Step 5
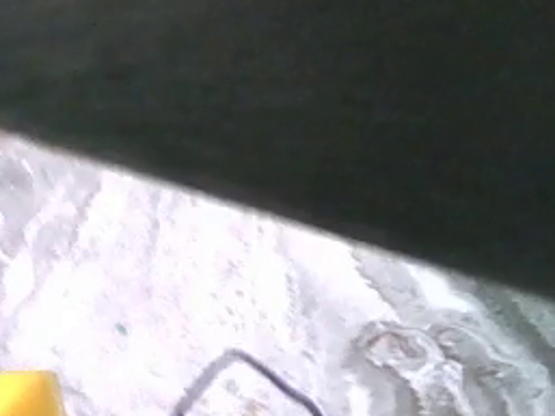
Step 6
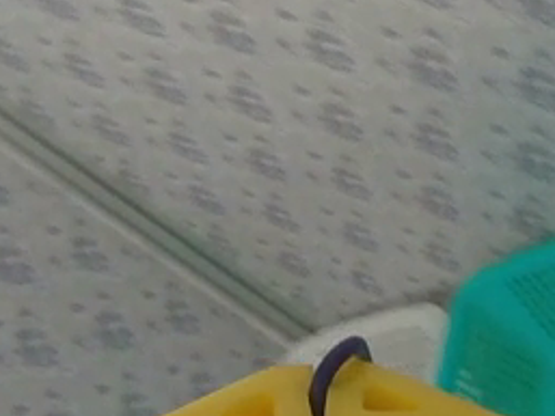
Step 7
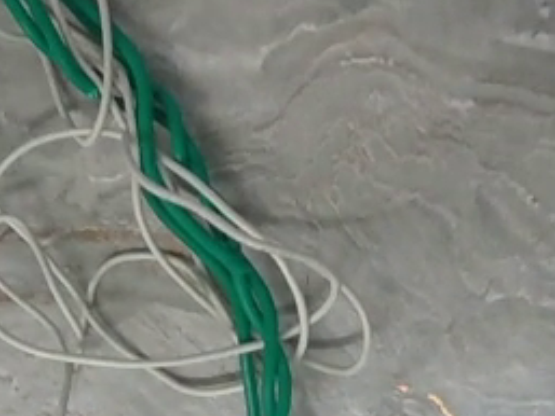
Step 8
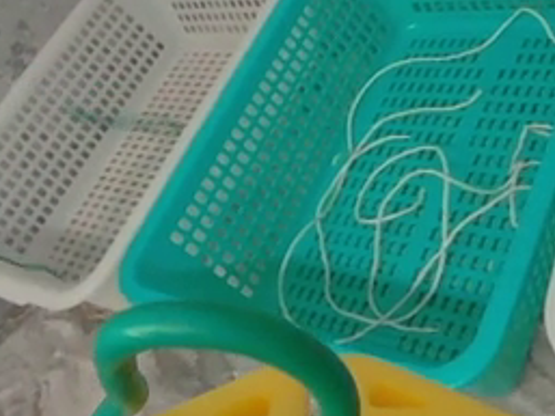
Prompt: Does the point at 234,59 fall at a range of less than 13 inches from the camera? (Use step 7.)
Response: Yes.

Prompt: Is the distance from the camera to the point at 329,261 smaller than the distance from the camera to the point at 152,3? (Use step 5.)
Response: No.

